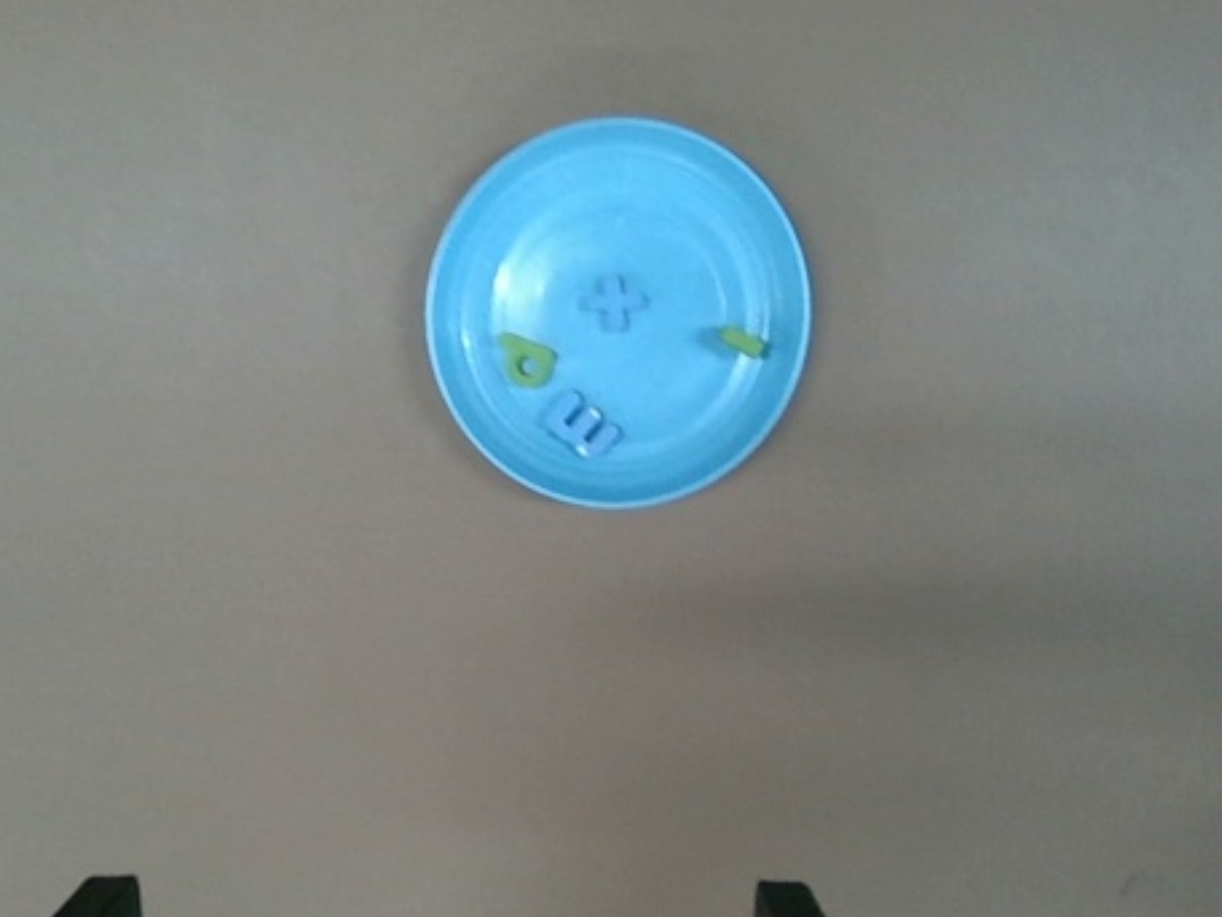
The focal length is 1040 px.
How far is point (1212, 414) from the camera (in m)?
0.562
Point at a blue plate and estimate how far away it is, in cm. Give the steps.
Position in the image: (620, 301)
Edges: (619, 119), (619, 508)
Apparent size = 508 − 119 = 389 px
Physical size ≈ 20.0 cm
Distance = focal length × physical size ÷ apparent size = 1040 × 20.0 ÷ 389 = 53.5 cm
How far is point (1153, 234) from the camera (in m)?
0.545
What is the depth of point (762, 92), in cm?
54.0
